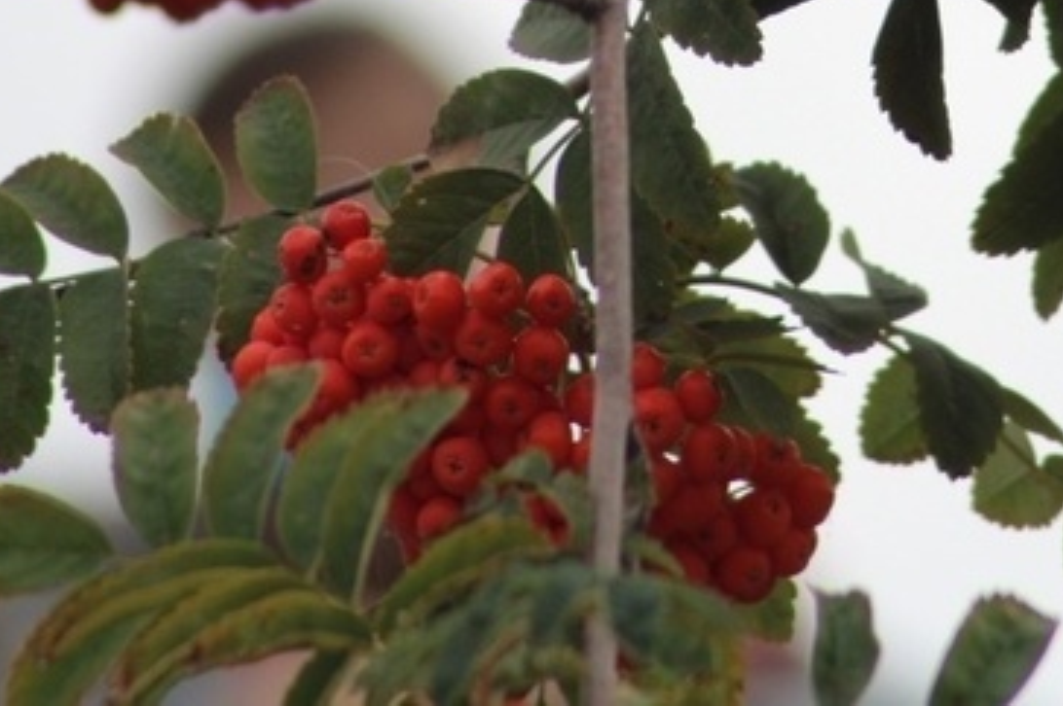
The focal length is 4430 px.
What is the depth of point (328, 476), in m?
0.648
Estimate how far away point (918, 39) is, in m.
0.784
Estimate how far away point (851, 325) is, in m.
0.750
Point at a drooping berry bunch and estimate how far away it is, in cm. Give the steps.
Location: (530, 401)
Edges: (278, 284), (816, 535)
Size in the image = sqrt((816 - 278)**2 + (535 - 284)**2) = 594 px
Actual size ~ 9.6 cm
Distance from the camera = focal length * actual size / size in the image = 4430 * 9.6 / 594 = 71.6 cm
